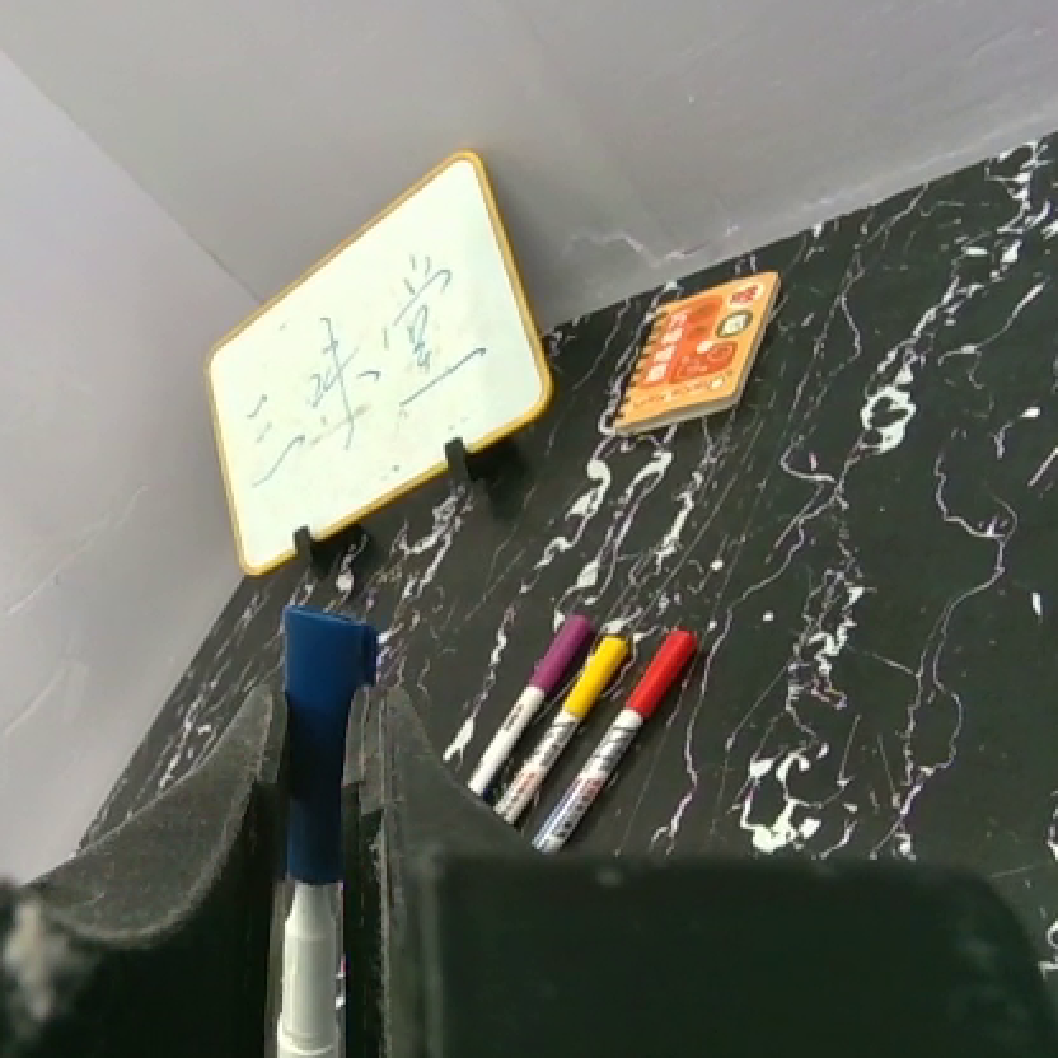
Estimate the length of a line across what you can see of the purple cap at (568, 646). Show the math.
Actual span ≈ 4.0 cm
Edge pixels: (542, 687), (586, 618)
Span in pixels = √((586 - 542)² + (687 - 618)²) = 82 px
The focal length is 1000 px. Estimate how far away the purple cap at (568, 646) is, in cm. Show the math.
Depth = focal length × actual span / span in pixels = 1000 × 4.0 / 82 = 48.8 cm
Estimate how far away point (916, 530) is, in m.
0.39
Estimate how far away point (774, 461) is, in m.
0.48
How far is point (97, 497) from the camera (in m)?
0.84
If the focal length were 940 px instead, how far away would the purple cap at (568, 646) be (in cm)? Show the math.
Depth = focal length × actual span / span in pixels = 940 × 4.0 / 82 = 45.9 cm
